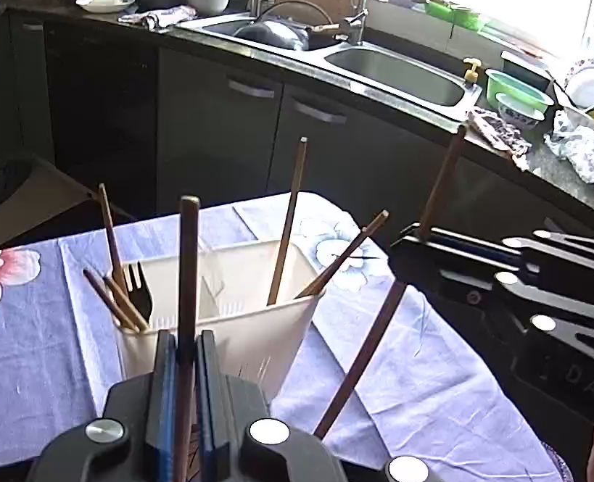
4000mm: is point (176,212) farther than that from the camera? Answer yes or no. No
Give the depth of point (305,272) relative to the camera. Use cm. It's roughly 32.6cm from the lens.
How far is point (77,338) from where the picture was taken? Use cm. About 39.9cm.
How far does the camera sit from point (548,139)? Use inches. Somewhere near 36.4in.
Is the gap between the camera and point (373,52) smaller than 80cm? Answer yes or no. No
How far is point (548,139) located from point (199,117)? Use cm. Close to 90.1cm.
